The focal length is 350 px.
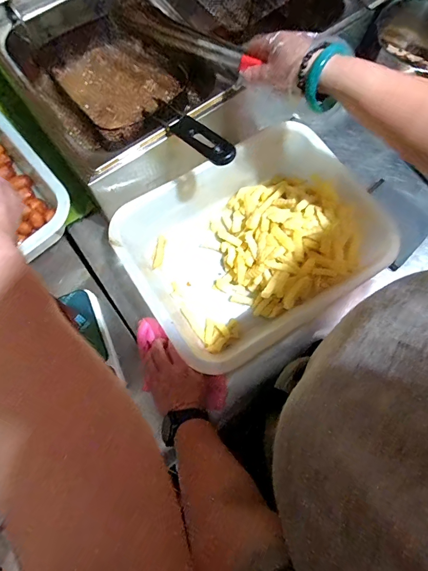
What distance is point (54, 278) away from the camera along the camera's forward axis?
613 mm

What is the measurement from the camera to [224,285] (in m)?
0.602

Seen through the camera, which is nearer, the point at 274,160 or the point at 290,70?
the point at 290,70

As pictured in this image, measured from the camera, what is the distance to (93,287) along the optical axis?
1.963 feet

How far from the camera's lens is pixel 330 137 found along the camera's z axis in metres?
0.685

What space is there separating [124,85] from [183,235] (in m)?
0.281

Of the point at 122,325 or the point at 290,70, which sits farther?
the point at 122,325

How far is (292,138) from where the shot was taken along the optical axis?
584 millimetres

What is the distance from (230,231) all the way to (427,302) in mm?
416

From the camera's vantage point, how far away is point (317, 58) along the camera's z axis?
15.96 inches

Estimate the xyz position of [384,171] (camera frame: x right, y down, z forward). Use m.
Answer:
(0.318, -0.212, 0.660)

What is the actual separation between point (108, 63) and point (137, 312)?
444 mm

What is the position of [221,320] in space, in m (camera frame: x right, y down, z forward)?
(0.012, 0.057, 0.584)

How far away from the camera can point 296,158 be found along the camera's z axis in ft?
1.982

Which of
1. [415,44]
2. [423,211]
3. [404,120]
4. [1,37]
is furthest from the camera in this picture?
[415,44]

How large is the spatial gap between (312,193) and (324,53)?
236 mm

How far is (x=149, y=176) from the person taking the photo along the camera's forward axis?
1.873 feet

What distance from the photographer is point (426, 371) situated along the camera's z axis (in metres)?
0.210

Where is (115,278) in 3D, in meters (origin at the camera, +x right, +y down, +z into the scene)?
(-0.169, -0.013, 0.610)

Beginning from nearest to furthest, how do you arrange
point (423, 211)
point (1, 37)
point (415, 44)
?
point (1, 37)
point (423, 211)
point (415, 44)

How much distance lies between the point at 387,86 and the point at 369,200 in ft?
0.691

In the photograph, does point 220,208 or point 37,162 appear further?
point 220,208

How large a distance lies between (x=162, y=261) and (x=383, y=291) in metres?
0.398
